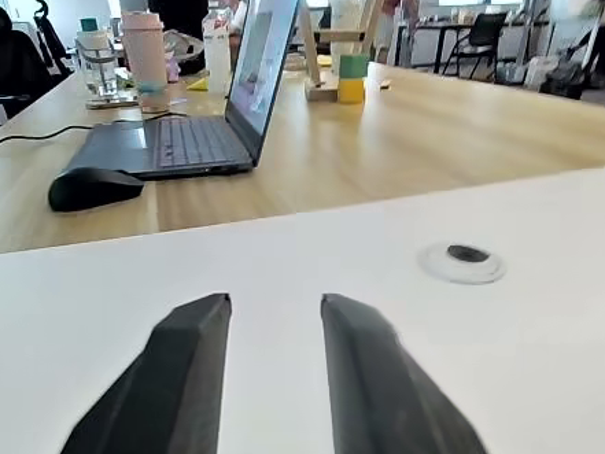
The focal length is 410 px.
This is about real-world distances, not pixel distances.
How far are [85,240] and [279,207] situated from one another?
18.5 centimetres

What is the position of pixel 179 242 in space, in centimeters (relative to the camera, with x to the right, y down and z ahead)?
(-10.1, 1.2, 33.0)

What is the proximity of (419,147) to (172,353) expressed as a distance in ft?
1.914

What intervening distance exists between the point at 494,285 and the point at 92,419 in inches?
11.05

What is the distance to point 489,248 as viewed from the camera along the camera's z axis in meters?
0.331

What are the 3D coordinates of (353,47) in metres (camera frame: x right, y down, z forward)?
(0.110, -0.399, 0.987)

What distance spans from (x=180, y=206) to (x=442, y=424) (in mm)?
391

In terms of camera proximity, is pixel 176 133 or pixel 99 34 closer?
pixel 176 133

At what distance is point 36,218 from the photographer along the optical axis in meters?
0.393

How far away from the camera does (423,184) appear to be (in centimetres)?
48.0

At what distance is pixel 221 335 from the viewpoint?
0.285ft

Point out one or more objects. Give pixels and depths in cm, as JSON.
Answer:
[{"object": "laptop", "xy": [192, 144], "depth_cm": 58.8}, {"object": "wooden desk", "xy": [432, 139], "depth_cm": 64.5}]

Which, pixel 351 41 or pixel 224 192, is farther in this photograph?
pixel 351 41

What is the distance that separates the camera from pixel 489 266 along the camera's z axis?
0.308 metres

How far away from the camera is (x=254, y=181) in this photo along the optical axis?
0.490 m

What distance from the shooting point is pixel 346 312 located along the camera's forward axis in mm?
83

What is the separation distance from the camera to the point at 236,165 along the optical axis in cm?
51.4

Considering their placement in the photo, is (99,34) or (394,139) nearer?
(394,139)
